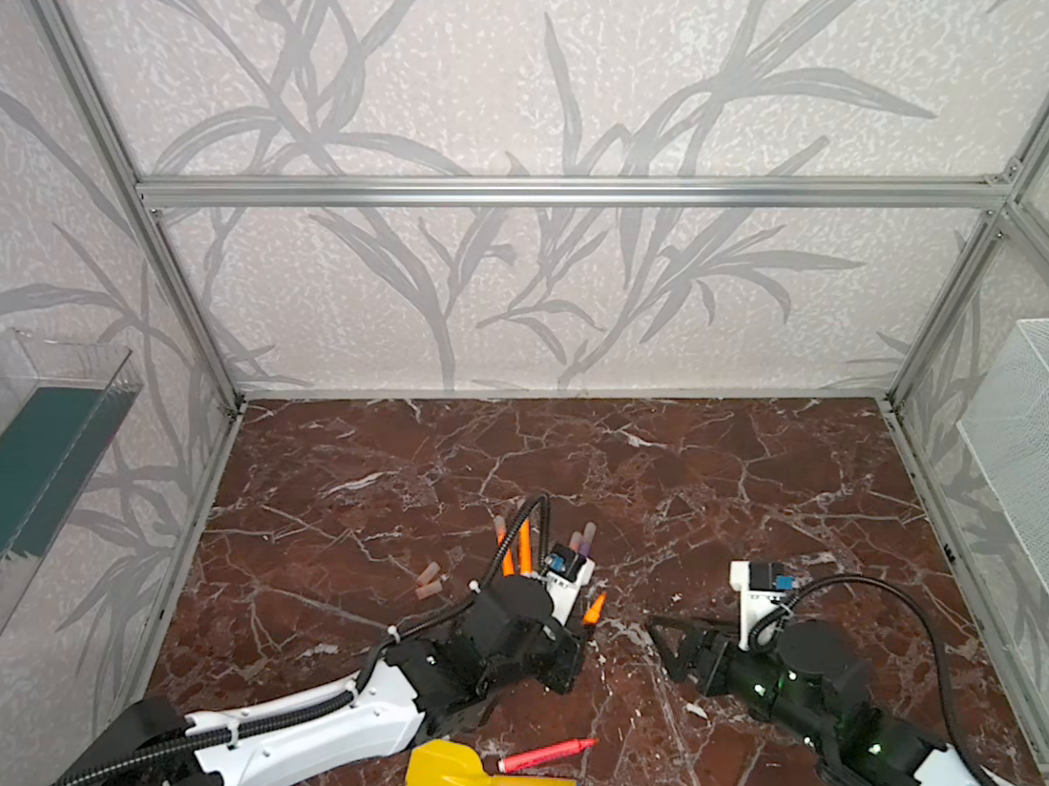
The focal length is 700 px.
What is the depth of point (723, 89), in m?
0.886
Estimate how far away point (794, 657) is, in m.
0.614
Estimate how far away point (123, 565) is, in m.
0.975
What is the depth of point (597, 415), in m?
1.215
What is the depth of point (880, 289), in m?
1.125
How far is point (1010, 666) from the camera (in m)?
0.972
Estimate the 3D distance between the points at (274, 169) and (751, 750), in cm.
97.8
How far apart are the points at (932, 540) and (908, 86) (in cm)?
63.2
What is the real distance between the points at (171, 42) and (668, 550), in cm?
91.6
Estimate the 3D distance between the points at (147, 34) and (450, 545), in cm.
74.3
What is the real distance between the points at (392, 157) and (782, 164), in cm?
53.3
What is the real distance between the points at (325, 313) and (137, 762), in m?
0.844
